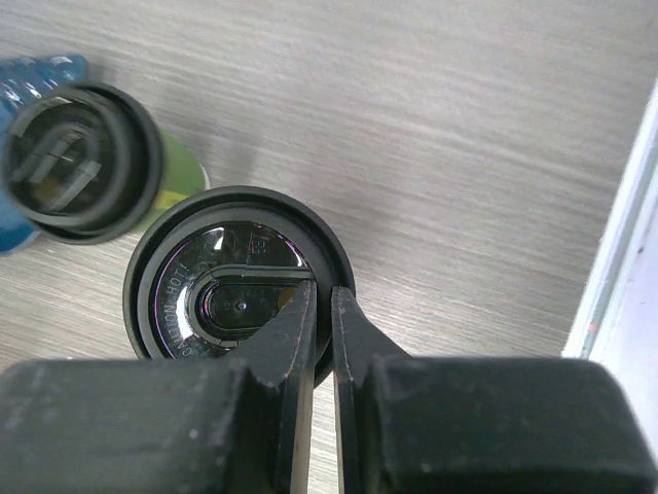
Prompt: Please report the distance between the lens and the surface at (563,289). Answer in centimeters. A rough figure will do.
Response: 30 centimeters

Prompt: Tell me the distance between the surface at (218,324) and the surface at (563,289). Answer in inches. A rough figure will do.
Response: 10 inches

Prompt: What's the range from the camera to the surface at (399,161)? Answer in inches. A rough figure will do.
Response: 12 inches

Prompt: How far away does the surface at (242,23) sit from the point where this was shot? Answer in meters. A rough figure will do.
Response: 0.32 meters

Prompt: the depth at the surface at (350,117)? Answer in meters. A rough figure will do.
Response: 0.31 meters

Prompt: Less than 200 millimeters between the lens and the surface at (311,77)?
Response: no

